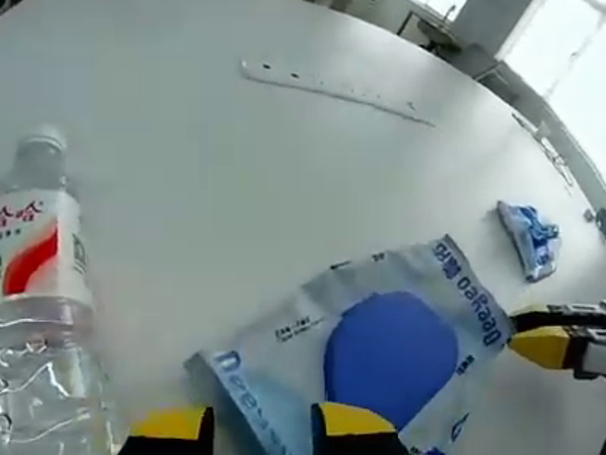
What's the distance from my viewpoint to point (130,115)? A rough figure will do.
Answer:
approximately 21 cm
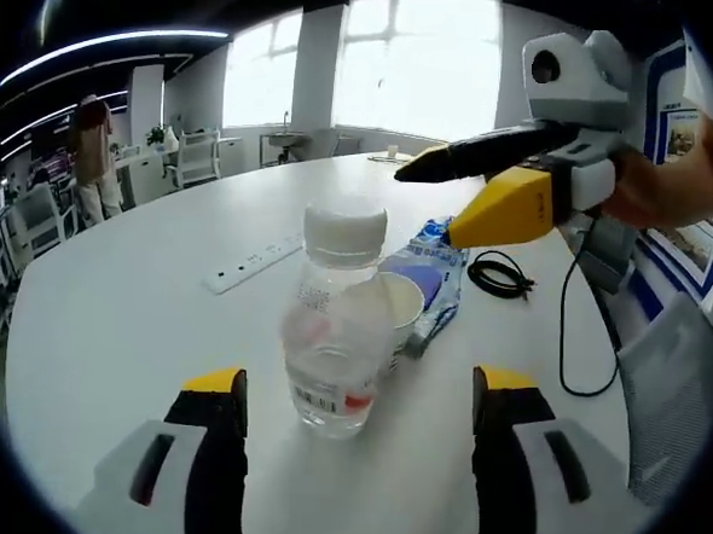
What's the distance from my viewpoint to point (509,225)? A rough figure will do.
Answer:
approximately 9 cm
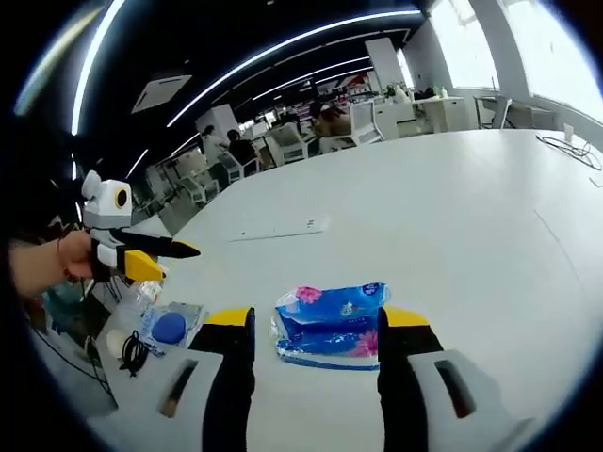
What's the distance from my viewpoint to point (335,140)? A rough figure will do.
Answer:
approximately 230 cm
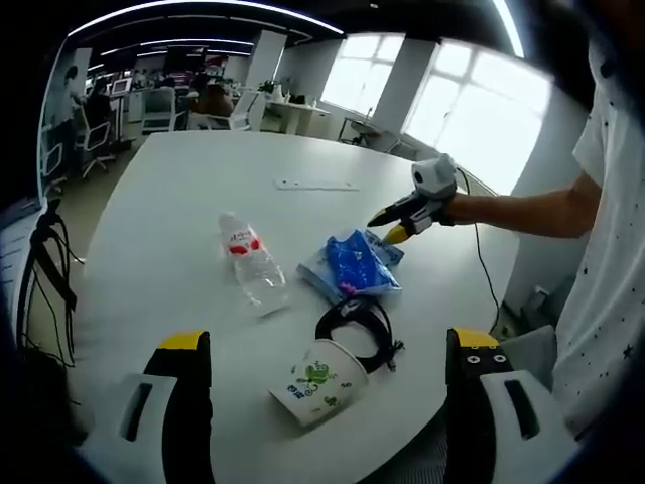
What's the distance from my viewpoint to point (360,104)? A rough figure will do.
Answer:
approximately 327 cm
